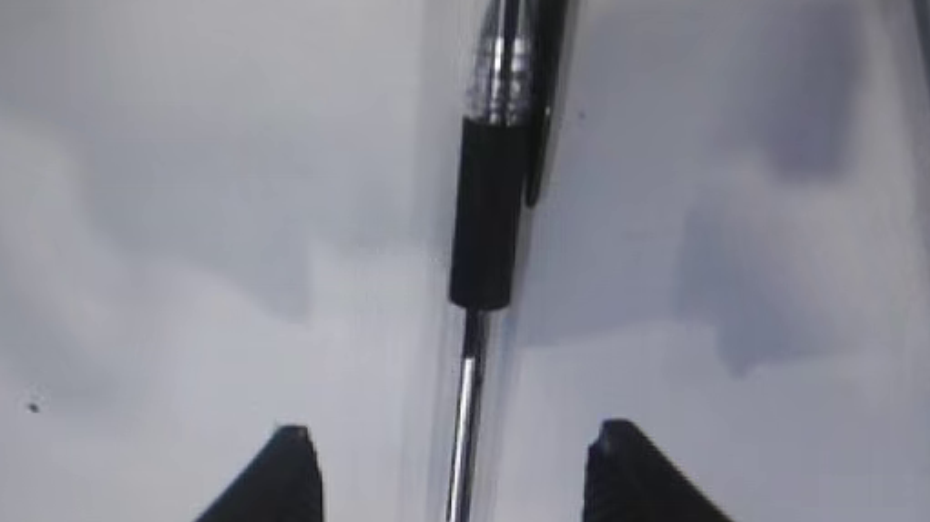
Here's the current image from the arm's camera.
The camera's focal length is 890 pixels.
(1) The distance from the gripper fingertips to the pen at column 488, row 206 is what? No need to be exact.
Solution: roughly 4cm
